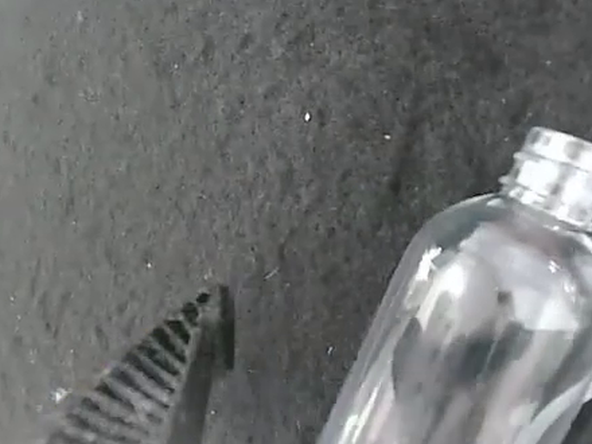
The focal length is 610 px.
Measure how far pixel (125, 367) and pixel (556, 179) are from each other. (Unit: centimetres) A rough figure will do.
They're about 9 cm apart.
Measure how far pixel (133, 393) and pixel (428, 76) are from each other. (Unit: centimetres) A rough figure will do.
They're about 11 cm apart.
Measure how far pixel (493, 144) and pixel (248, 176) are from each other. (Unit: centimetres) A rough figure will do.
They're about 8 cm apart.
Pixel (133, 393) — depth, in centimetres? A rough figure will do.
Around 10 cm.
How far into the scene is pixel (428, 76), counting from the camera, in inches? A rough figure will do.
Somewhere near 6 in.
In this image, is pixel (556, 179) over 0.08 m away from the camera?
yes
